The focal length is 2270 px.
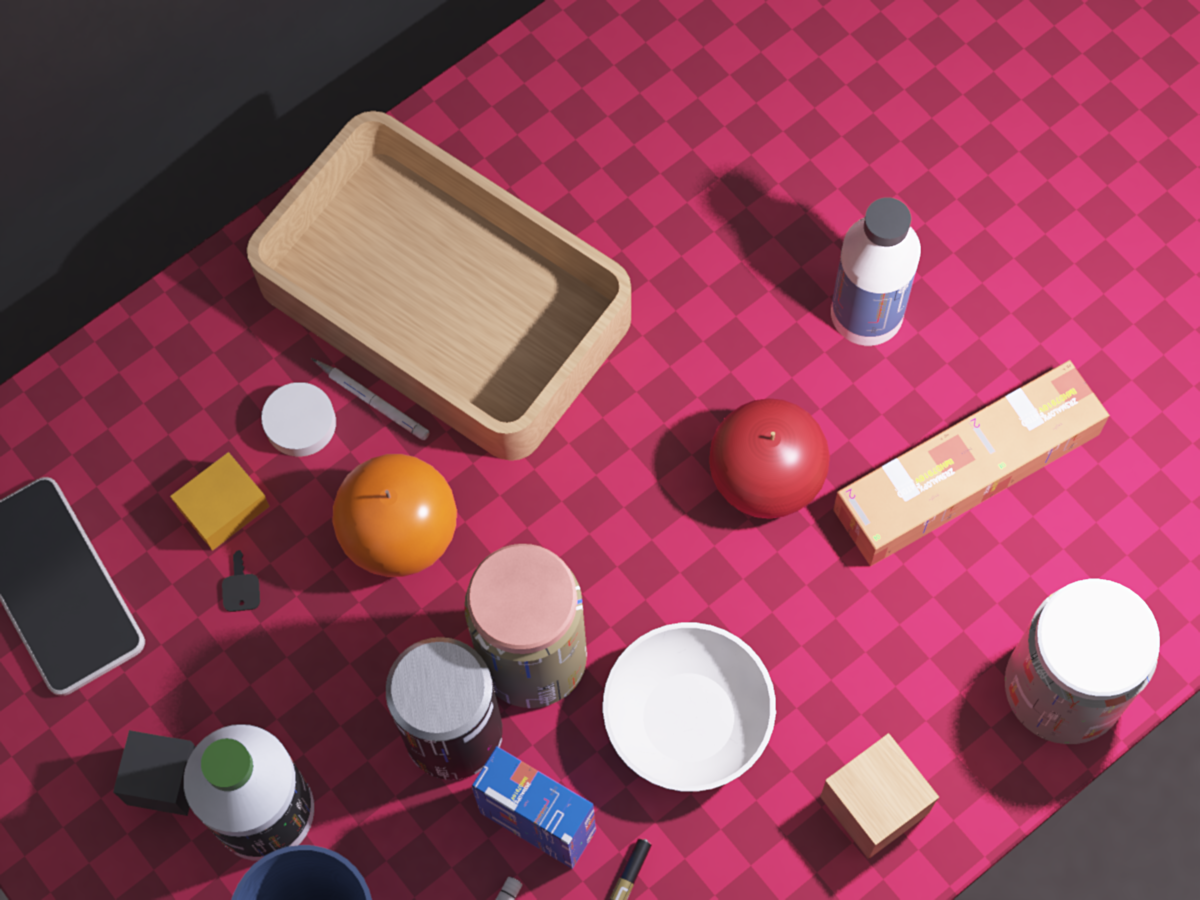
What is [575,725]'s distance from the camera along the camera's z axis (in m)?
1.521

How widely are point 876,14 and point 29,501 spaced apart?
0.717 meters

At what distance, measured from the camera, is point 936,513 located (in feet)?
5.011

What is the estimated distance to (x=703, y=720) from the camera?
1.516m

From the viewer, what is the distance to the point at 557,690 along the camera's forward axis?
1495 mm

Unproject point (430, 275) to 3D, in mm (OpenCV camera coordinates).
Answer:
(-122, -126, 1635)

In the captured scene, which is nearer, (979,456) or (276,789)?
(276,789)

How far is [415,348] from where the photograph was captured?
161.6 centimetres

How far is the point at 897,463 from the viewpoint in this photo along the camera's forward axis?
1.540 m

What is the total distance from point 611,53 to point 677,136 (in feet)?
0.281

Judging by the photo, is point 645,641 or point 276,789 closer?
point 276,789

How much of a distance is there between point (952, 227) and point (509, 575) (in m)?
0.459

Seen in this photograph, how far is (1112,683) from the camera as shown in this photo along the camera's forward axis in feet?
4.580

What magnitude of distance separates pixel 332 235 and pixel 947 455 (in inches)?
18.55

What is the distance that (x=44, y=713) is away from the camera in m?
1.531

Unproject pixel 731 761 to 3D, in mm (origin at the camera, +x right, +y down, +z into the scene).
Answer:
(87, 206, 1497)

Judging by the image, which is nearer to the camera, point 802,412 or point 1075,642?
point 1075,642

